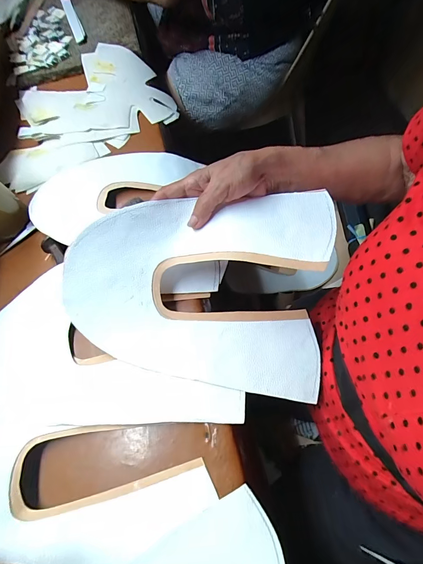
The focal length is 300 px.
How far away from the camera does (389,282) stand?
0.24m

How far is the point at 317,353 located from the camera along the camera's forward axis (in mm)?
356

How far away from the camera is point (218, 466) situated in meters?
0.30

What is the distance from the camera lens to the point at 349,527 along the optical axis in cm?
36.0

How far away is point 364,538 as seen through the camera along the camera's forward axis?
0.35 metres

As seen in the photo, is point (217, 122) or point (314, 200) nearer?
point (314, 200)

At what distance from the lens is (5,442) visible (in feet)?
1.01

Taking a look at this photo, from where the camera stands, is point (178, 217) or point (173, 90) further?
point (173, 90)

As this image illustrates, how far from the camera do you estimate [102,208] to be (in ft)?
1.42

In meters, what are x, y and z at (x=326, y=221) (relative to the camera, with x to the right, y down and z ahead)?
(0.121, -0.063, 0.318)

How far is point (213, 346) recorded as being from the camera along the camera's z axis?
347mm

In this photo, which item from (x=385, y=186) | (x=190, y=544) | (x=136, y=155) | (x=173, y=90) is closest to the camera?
(x=190, y=544)

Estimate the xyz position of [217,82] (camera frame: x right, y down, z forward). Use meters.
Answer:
(0.013, -0.450, 0.679)

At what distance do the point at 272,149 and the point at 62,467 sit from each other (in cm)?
40.4

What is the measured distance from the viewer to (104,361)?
35.4cm

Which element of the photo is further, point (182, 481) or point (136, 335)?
point (136, 335)

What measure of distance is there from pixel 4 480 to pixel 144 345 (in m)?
0.18

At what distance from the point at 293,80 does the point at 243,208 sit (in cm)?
60.5

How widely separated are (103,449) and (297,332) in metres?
0.25

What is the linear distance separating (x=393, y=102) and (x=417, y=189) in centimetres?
133.3

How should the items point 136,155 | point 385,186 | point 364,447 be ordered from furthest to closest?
1. point 136,155
2. point 385,186
3. point 364,447

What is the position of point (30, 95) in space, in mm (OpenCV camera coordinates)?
(-346, -358, 577)

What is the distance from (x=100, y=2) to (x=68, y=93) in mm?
276
